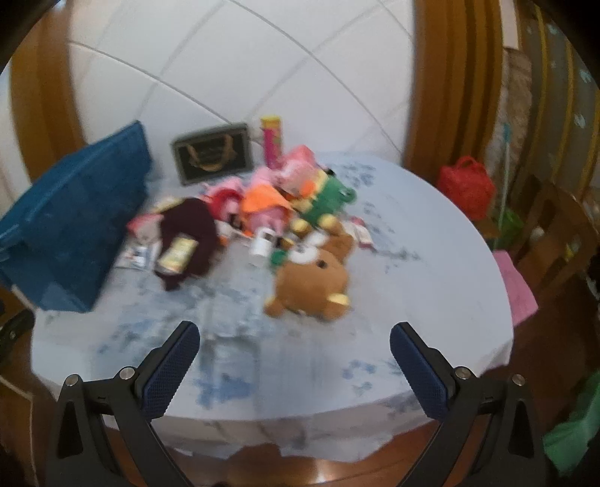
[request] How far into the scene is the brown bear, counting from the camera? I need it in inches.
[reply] 13.2 inches
